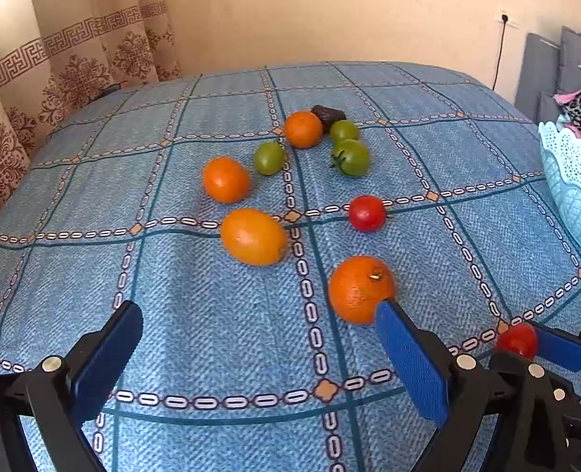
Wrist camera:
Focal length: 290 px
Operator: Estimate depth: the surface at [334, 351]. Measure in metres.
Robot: The estimated depth of the surface at [334, 351] from the camera is 0.152 m.
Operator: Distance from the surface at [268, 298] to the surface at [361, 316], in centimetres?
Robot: Taking depth into account, the surface at [361, 316] and the surface at [268, 298] are 5.9 cm apart.
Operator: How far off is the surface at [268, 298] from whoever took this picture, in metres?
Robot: In this image, the depth of the surface at [268, 298] is roughly 0.176 m.
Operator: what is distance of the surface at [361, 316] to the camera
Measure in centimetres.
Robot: In camera coordinates, the surface at [361, 316] has a depth of 14.8 cm.
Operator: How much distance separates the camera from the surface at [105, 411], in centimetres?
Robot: Looking through the camera, the surface at [105, 411] is about 11.8 cm away.
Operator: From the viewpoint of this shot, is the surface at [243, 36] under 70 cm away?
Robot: No
